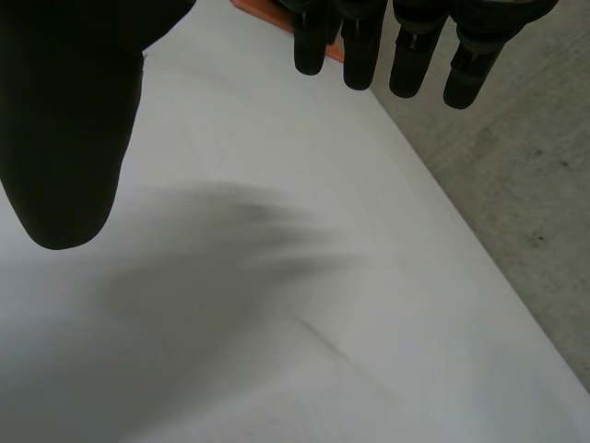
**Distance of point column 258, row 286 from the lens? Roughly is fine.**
21 centimetres

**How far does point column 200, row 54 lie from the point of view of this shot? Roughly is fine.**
33 centimetres

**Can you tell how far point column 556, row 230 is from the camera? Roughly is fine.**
55 centimetres

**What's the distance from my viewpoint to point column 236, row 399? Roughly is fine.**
16 centimetres

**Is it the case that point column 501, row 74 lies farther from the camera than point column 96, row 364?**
Yes

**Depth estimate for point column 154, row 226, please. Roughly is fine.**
19 centimetres

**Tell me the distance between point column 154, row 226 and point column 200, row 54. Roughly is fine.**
21 centimetres

